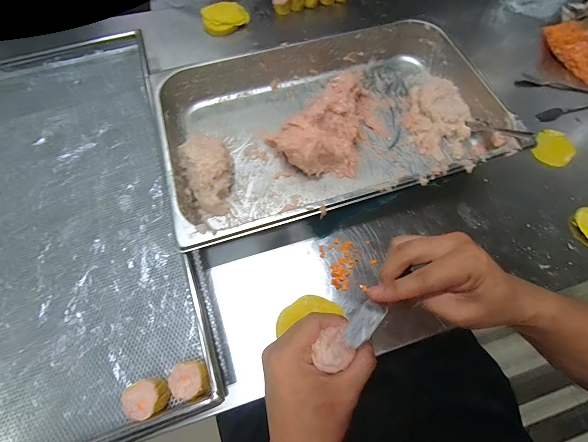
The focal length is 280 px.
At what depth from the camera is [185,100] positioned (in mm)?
500

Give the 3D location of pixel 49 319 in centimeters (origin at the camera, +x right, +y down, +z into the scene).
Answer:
(-31.0, 12.4, 35.7)

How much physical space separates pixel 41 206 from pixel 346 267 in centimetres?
45.8

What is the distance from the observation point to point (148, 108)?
0.463m

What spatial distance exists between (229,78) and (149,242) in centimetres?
31.8

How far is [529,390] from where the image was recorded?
2.074 feet

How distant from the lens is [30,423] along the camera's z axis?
1.048 ft

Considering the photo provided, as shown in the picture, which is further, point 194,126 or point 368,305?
point 194,126

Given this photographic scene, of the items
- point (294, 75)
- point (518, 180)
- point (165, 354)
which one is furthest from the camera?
point (294, 75)

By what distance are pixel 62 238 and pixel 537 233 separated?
70.1cm

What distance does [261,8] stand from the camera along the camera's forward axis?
63.6 centimetres

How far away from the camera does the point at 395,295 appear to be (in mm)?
224

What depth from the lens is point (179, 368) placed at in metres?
0.304

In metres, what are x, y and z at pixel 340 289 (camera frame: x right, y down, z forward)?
(0.065, 0.095, 0.392)

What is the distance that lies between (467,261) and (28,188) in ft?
1.909

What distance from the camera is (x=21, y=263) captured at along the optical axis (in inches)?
15.22

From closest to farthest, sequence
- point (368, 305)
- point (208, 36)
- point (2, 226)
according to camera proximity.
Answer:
point (368, 305)
point (2, 226)
point (208, 36)

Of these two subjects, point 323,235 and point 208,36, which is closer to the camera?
point 323,235

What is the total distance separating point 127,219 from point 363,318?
35.3 centimetres

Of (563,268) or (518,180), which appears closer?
(563,268)

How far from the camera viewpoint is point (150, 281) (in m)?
0.368

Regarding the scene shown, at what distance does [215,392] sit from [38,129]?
50.2 centimetres

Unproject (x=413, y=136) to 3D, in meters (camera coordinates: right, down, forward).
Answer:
(0.205, -0.144, 0.484)
